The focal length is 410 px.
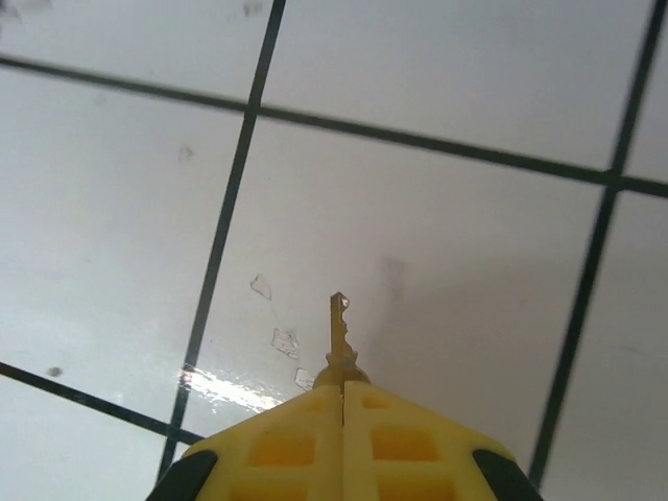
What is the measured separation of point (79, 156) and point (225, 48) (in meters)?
0.059

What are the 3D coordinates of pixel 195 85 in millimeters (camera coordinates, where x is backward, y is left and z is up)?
(-125, 42, 52)

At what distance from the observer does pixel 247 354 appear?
119 mm

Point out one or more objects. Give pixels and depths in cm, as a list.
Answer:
- worktop (469, 209): 10.9 cm
- key (339, 337): 11.4 cm

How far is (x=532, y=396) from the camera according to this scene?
4.14 inches

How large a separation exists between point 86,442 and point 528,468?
13.0 centimetres

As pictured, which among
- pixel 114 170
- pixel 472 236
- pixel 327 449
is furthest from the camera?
pixel 114 170

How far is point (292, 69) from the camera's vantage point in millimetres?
119

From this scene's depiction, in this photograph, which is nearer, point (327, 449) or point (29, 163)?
point (327, 449)

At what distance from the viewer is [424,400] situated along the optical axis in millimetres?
110

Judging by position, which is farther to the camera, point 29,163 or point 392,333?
point 29,163

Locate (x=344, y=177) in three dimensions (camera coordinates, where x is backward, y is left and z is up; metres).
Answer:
(-0.115, -0.003, 0.021)

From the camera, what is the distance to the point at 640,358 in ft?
0.330

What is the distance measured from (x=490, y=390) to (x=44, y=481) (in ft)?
0.462

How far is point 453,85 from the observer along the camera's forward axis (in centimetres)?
11.1

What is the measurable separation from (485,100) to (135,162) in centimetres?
10.5

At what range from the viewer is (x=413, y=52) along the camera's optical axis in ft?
0.370

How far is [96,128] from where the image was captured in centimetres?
13.1
